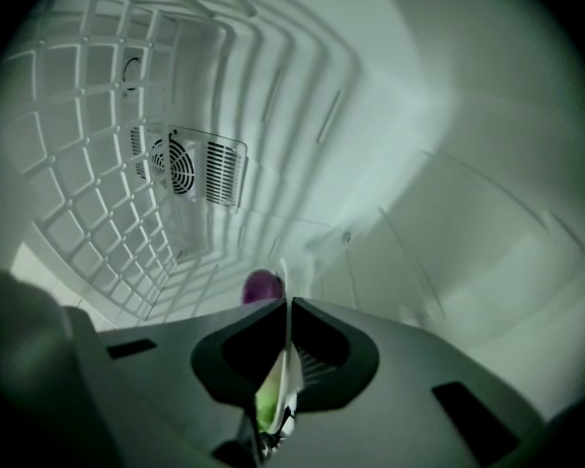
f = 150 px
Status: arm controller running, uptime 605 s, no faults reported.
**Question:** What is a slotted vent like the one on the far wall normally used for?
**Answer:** It lets air flow through.

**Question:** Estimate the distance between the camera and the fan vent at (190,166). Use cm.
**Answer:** Roughly 16.1 cm.

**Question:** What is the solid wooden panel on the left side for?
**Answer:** It's an open lattice, not solid wood.

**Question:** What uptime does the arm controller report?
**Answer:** 605 s

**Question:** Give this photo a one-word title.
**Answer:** Gripper

